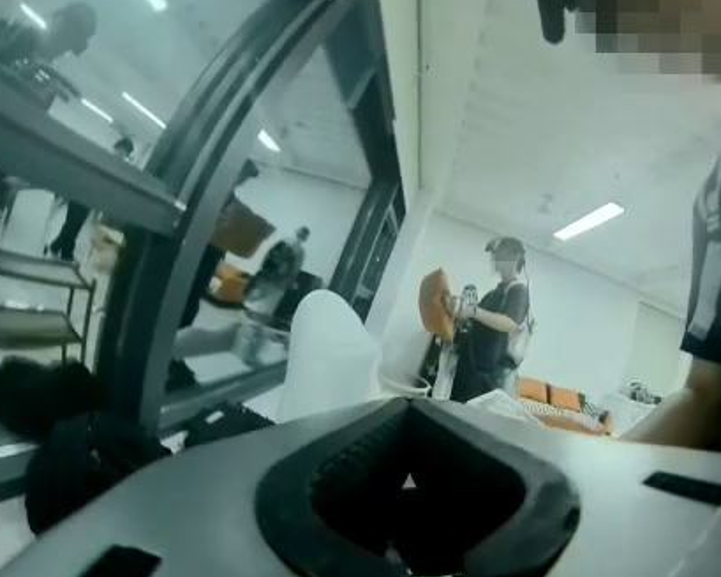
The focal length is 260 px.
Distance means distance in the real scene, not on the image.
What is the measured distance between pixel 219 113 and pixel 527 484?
0.775 meters

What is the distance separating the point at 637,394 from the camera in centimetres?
287.3

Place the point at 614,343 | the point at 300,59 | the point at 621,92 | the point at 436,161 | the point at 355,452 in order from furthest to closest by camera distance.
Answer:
1. the point at 614,343
2. the point at 436,161
3. the point at 621,92
4. the point at 300,59
5. the point at 355,452

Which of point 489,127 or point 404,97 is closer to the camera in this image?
point 404,97

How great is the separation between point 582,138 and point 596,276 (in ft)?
9.590

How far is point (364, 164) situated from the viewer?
211.1 centimetres

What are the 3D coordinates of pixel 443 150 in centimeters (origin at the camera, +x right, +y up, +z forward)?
(82.4, 141.9, 242.7)

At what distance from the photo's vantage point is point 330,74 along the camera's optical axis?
1227 mm

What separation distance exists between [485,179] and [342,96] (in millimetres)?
2250

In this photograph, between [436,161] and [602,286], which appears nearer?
[436,161]

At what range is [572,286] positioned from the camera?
343.4 cm

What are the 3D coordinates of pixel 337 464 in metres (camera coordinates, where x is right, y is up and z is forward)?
(-0.008, -0.050, 0.070)

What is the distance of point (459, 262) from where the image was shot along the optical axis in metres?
3.781

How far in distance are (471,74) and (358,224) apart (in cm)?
157.6

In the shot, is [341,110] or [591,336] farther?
[591,336]

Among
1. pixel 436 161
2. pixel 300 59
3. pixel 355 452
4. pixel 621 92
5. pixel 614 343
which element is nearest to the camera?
pixel 355 452

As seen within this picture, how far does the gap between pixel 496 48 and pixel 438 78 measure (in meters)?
0.483

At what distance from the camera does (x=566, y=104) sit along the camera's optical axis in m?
1.375

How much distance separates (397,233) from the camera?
318.6 cm

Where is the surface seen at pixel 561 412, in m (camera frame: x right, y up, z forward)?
(2.723, -1.796, 2.908)

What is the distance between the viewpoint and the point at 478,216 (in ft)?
12.209

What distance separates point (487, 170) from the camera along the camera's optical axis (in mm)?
2707

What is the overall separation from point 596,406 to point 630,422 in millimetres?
655
